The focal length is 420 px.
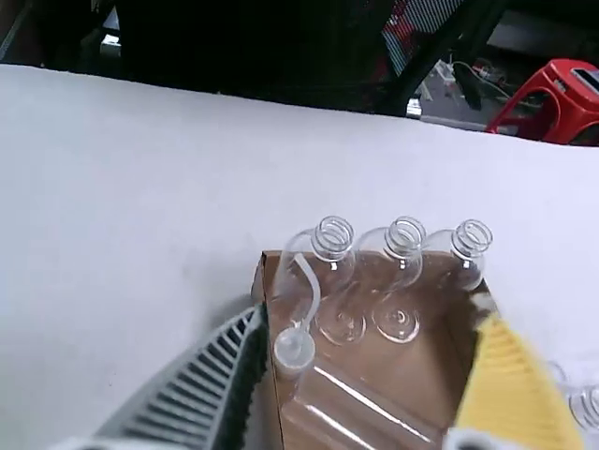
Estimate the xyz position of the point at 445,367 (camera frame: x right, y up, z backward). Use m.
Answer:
(0.104, -0.103, -0.304)

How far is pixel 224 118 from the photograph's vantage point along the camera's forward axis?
0.408 m

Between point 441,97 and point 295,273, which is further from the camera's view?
point 441,97

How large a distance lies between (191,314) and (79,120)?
205mm

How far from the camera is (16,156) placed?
32.5cm

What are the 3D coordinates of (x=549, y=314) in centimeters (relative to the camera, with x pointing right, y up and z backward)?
(21.2, -7.6, -35.9)

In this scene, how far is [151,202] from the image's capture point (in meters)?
0.329

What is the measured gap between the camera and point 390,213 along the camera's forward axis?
1.264ft

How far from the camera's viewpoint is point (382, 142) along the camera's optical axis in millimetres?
444

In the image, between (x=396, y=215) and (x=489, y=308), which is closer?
(x=489, y=308)

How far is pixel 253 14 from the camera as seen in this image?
1.672 ft

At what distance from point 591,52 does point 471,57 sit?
0.574m

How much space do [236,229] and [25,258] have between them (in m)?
0.143

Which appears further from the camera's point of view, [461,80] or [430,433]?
[461,80]

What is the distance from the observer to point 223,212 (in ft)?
1.118

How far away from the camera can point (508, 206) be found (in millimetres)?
432

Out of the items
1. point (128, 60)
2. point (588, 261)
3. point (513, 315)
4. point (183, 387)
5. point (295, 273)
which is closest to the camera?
point (183, 387)

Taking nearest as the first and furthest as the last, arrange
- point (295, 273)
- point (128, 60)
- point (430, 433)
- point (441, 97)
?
point (295, 273), point (430, 433), point (128, 60), point (441, 97)

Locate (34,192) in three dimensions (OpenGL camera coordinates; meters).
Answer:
(-0.195, 0.024, -0.310)

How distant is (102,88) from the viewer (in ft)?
1.287

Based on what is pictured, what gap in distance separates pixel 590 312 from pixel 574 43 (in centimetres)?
232.2

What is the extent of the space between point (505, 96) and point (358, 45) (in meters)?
1.816

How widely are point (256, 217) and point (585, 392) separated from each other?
28.6cm
